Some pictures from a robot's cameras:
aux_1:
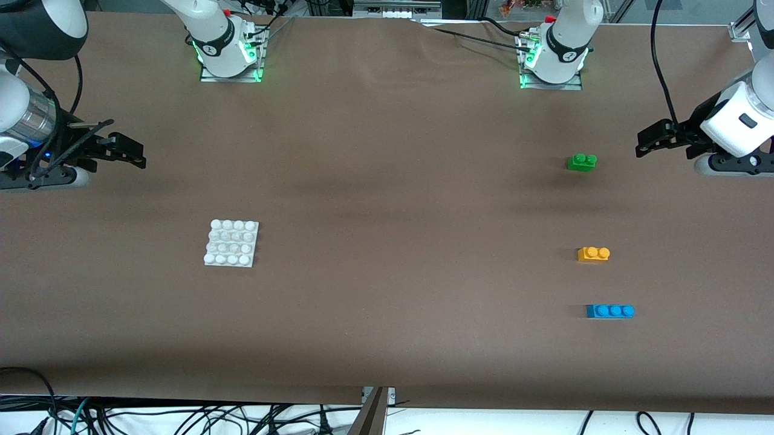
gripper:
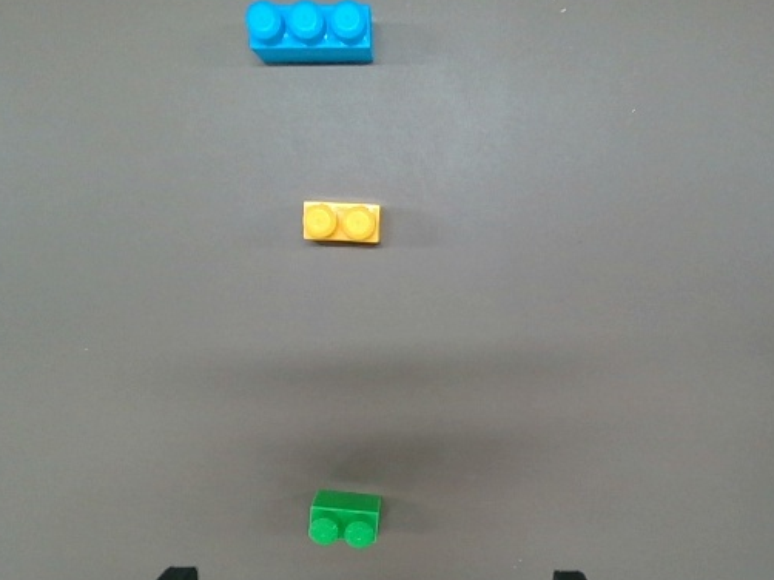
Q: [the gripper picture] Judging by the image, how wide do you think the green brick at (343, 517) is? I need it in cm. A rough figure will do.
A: 5 centimeters
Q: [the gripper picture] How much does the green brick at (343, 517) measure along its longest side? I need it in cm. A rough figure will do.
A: 6 centimeters
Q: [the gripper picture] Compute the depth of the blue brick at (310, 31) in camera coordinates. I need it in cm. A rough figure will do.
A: 45 centimeters
